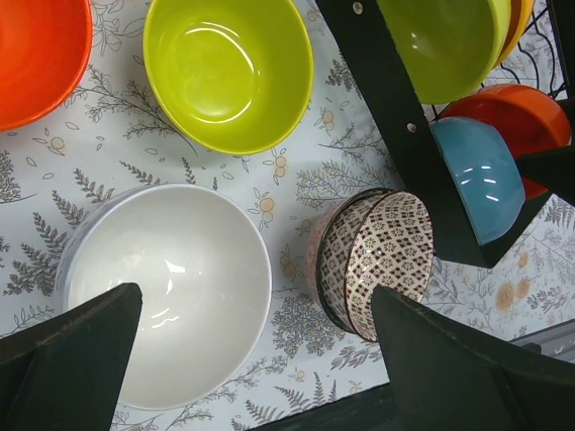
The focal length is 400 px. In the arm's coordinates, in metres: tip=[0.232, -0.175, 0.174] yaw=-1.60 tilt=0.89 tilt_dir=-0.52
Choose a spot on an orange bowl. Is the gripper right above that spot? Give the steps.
Orange bowl: pixel (16, 55)
Going straight down, the gripper lands at: (163, 254)
Error right in the image ≈ -0.074 m
Error up in the image ≈ 0.111 m
Image right, in the arm's axes = (cos(yaw), sin(yaw)) = (cos(-1.60), sin(-1.60)) = (-0.029, -1.000)
Image up, in the arm's axes = (-sin(yaw), cos(yaw)) = (1.000, -0.029)
Move = error right * image right + error up * image up = -0.074 * (-0.029, -1.000) + 0.111 * (1.000, -0.029) = (0.113, 0.071) m
Target = tip + move = (0.232, -0.175) + (0.113, 0.071) = (0.345, -0.104) m
Length of the move = sqrt(0.113^2 + 0.071^2) = 0.133 m
Lined up (within 0.02 m)? 0.133 >= 0.02, so no
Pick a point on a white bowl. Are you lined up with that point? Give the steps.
White bowl: pixel (180, 241)
Going straight down, the gripper lands at: (163, 254)
Error right in the image ≈ 0.010 m
Error up in the image ≈ 0.008 m
Image right, in the arm's axes = (cos(yaw), sin(yaw)) = (cos(-1.60), sin(-1.60)) = (-0.029, -1.000)
Image up, in the arm's axes = (-sin(yaw), cos(yaw)) = (1.000, -0.029)
Move = error right * image right + error up * image up = 0.010 * (-0.029, -1.000) + 0.008 * (1.000, -0.029) = (0.008, -0.010) m
Target = tip + move = (0.232, -0.175) + (0.008, -0.010) = (0.240, -0.185) m
Length of the move = sqrt(0.008^2 + (-0.010)^2) = 0.013 m
Lined up (within 0.02 m)? 0.013 < 0.02, so yes
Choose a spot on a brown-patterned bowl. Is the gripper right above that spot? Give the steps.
Brown-patterned bowl: pixel (391, 252)
Going straight down, the gripper lands at: (163, 254)
Error right in the image ≈ 0.200 m
Error up in the image ≈ -0.010 m
Image right, in the arm's axes = (cos(yaw), sin(yaw)) = (cos(-1.60), sin(-1.60)) = (-0.029, -1.000)
Image up, in the arm's axes = (-sin(yaw), cos(yaw)) = (1.000, -0.029)
Move = error right * image right + error up * image up = 0.200 * (-0.029, -1.000) + (-0.010) * (1.000, -0.029) = (-0.016, -0.200) m
Target = tip + move = (0.232, -0.175) + (-0.016, -0.200) = (0.216, -0.375) m
Length of the move = sqrt((-0.016)^2 + (-0.200)^2) = 0.201 m
Lined up (within 0.02 m)? 0.201 >= 0.02, so no
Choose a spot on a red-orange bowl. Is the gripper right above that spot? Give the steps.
Red-orange bowl: pixel (528, 118)
Going straight down, the gripper lands at: (163, 254)
Error right in the image ≈ 0.282 m
Error up in the image ≈ 0.102 m
Image right, in the arm's axes = (cos(yaw), sin(yaw)) = (cos(-1.60), sin(-1.60)) = (-0.029, -1.000)
Image up, in the arm's axes = (-sin(yaw), cos(yaw)) = (1.000, -0.029)
Move = error right * image right + error up * image up = 0.282 * (-0.029, -1.000) + 0.102 * (1.000, -0.029) = (0.094, -0.285) m
Target = tip + move = (0.232, -0.175) + (0.094, -0.285) = (0.326, -0.460) m
Length of the move = sqrt(0.094^2 + (-0.285)^2) = 0.300 m
Lined up (within 0.02 m)? 0.300 >= 0.02, so no
